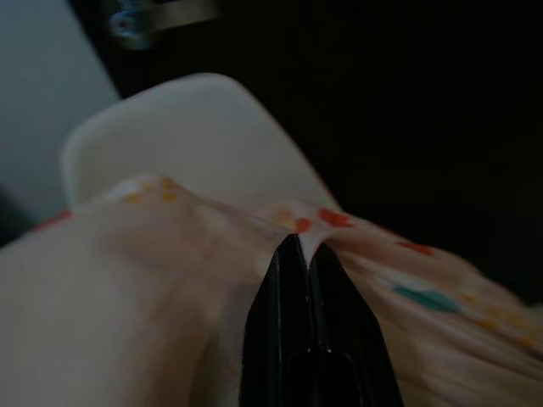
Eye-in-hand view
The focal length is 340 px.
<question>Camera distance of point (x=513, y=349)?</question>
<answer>Maybe 10.6 centimetres.</answer>
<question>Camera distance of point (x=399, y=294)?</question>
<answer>Maybe 11.6 centimetres.</answer>
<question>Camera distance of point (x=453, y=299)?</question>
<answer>Maybe 11.5 centimetres.</answer>
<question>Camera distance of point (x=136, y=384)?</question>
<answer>Maybe 7.8 centimetres.</answer>
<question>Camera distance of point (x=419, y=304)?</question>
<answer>Maybe 11.4 centimetres.</answer>
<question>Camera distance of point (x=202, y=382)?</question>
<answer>Maybe 8.5 centimetres.</answer>
